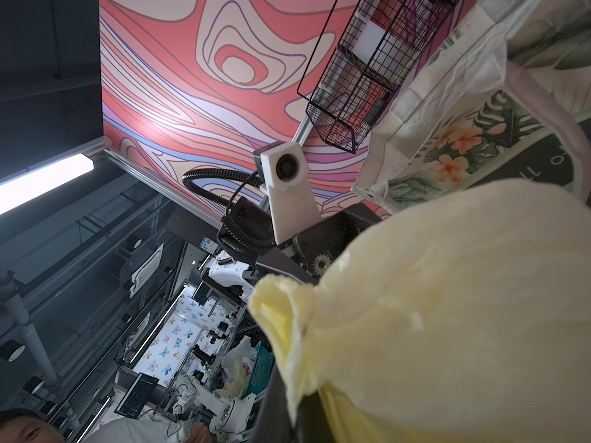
Measure point column 199, row 209 to point column 265, row 388, straight line. Report lengths in cm.
Answer:
84 cm
What distance is point column 173, row 226 from the camera at, in cm?
Answer:
97 cm
Now determine: point column 14, row 74 or the tote at pixel column 471, row 115, which is farther from the camera?
Answer:
Point column 14, row 74
